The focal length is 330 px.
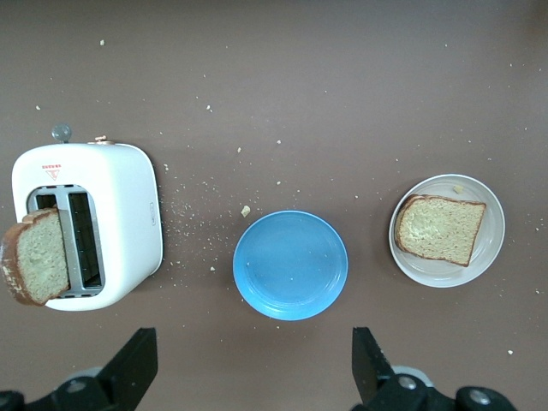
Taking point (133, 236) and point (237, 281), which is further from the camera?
point (237, 281)

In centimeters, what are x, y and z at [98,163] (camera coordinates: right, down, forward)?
(-22.3, -5.8, 41.4)

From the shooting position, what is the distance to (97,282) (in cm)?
44.4

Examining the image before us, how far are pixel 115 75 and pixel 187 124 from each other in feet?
0.464

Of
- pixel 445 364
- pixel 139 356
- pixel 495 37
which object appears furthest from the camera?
pixel 445 364

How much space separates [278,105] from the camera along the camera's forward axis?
21.69 inches

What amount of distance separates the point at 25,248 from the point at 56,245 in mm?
49

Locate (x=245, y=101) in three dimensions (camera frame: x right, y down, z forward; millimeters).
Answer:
(-52, -179, 550)

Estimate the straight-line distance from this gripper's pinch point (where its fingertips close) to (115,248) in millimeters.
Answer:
329

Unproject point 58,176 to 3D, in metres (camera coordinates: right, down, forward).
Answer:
(-0.271, -0.040, 0.408)

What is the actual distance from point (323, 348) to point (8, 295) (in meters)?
0.589

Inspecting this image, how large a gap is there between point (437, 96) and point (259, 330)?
20.17 inches

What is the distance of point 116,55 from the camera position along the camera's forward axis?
0.540m

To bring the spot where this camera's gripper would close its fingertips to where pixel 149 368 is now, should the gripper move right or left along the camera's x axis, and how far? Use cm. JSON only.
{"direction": "left", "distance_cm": 4.4}

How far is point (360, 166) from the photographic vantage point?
0.566 meters

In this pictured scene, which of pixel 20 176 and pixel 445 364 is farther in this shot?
pixel 445 364

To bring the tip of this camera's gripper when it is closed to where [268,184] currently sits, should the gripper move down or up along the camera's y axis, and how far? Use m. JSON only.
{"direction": "up", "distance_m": 0.105}

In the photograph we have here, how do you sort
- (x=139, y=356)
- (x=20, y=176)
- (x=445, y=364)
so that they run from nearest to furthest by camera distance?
(x=139, y=356), (x=20, y=176), (x=445, y=364)

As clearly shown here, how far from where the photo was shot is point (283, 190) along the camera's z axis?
573mm

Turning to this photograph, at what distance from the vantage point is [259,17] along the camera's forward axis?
20.88 inches

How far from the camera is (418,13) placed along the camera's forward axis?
1.730 feet

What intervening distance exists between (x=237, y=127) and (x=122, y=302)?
38.3 cm

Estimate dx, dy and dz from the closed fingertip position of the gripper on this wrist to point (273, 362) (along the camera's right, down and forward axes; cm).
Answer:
(0.4, 22.7, 45.8)

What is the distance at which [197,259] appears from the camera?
0.593 metres

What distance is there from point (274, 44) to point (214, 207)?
28.7cm

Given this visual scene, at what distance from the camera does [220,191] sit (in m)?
0.574
